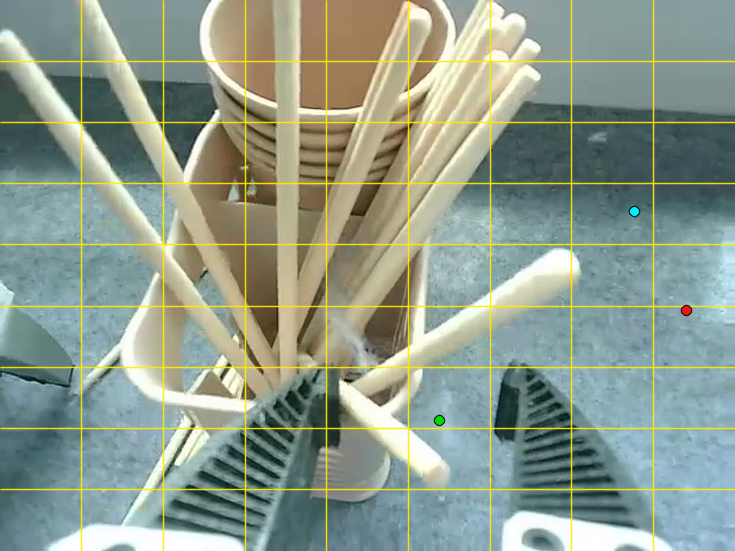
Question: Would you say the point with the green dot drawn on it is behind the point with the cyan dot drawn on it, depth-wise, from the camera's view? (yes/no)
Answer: no

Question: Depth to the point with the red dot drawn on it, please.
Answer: Maybe 31.6 centimetres.

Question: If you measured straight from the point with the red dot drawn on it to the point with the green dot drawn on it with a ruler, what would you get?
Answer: The distance is about 16.7 centimetres.

